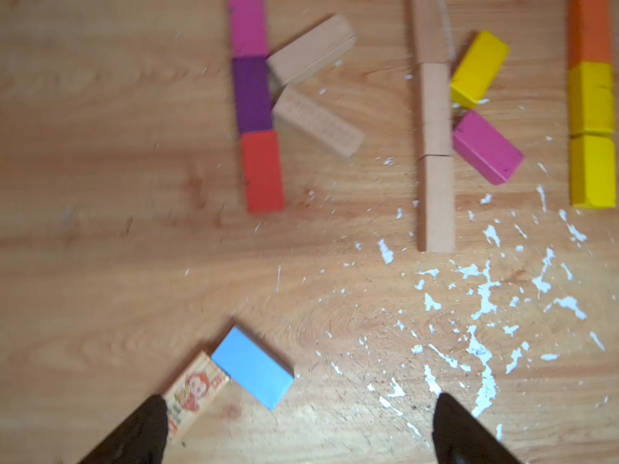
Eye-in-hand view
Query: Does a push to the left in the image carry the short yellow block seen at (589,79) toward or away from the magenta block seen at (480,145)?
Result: Toward
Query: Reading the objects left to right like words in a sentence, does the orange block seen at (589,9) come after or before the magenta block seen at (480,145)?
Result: After
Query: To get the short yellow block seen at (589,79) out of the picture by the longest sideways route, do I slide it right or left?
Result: Left
